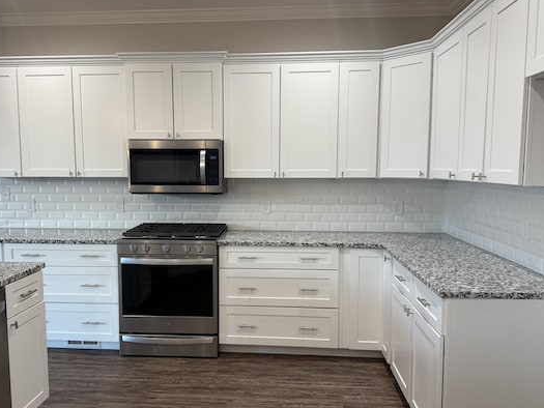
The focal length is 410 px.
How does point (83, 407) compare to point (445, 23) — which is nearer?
point (83, 407)

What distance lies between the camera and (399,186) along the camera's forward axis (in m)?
3.72

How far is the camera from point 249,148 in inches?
136

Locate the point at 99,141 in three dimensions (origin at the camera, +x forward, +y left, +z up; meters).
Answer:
(3.48, 1.49, 0.54)

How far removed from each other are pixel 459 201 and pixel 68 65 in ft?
11.3

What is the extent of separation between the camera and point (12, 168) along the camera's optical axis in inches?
138

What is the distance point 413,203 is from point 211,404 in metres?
2.38

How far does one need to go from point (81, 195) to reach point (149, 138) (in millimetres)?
981

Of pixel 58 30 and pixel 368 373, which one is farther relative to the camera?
pixel 58 30

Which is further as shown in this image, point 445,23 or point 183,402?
point 445,23

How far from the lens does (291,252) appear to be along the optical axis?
3234 mm

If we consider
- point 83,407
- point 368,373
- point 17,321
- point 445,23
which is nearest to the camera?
point 17,321

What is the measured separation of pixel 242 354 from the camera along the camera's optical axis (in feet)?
10.9

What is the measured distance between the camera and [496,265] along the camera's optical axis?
2.45 meters

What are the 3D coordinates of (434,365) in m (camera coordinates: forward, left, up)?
(2.04, -0.80, -0.79)

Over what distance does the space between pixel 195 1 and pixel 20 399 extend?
3.13m

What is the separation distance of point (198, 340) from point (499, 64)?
2.72m

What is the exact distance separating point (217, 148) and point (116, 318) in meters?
1.63

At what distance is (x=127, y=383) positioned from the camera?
9.24ft

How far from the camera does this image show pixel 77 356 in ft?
10.6

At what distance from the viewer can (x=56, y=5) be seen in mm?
3504

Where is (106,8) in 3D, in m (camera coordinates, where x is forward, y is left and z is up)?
(3.58, 1.47, 1.73)

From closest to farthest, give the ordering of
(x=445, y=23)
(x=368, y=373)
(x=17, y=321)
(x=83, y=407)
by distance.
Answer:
1. (x=17, y=321)
2. (x=83, y=407)
3. (x=368, y=373)
4. (x=445, y=23)
